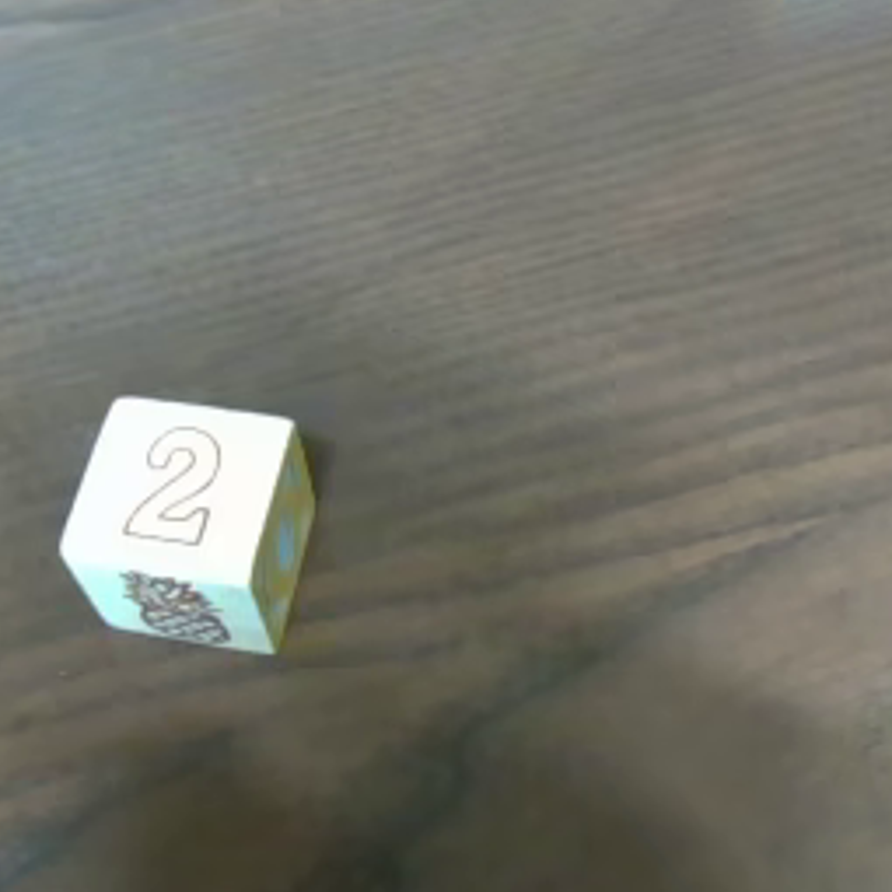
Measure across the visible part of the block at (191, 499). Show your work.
Real size ≈ 3.9 cm
Endpoints: (168, 638), (208, 407)
Apparent size = √((208 − 168)² + (638 − 407)²) = 234 px
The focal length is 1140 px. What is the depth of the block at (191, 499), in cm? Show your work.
Depth = focal length × real size / apparent size = 1140 × 3.9 / 234 = 19.0 cm
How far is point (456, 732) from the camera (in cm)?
18.5
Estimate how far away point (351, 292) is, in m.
0.228
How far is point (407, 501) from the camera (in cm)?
20.6
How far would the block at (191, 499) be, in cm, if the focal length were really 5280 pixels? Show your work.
Depth = focal length × real size / apparent size = 5280 × 3.9 / 234 = 88.0 cm
